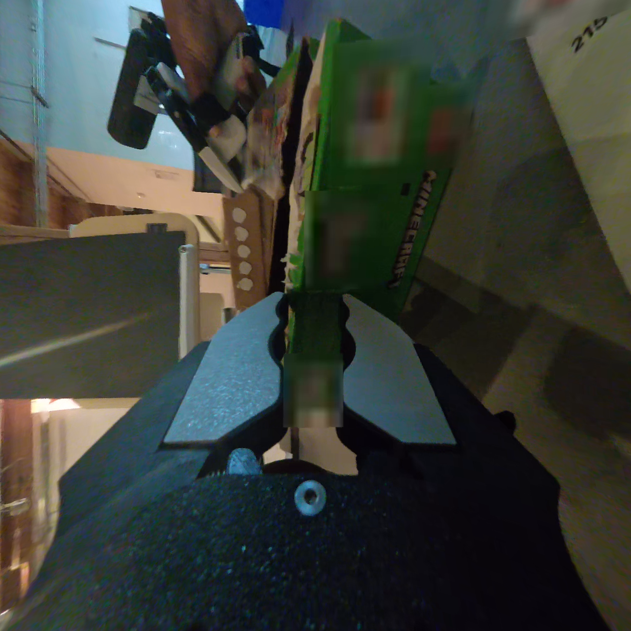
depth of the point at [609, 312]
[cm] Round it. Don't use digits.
nine centimetres
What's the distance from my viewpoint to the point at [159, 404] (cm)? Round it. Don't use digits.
seven centimetres
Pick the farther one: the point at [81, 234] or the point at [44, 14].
the point at [44, 14]
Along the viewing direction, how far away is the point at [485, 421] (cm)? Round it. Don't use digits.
seven centimetres
